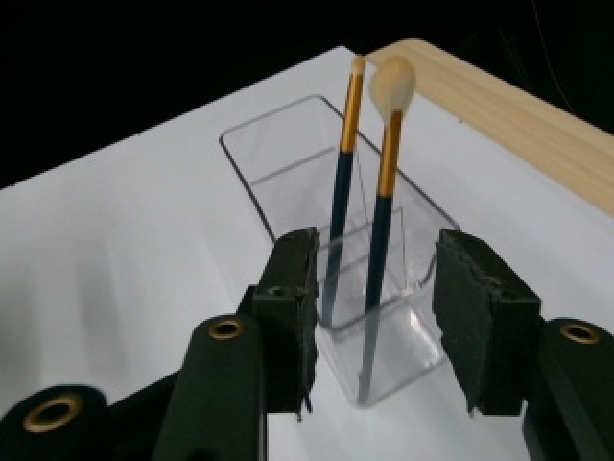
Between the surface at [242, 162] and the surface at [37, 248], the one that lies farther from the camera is the surface at [37, 248].
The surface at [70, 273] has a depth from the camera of 33 cm.
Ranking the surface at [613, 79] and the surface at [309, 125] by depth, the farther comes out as the surface at [613, 79].
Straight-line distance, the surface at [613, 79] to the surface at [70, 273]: 136 cm.
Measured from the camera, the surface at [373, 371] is 19 cm away.
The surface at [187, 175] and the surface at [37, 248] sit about 13 cm from each other.
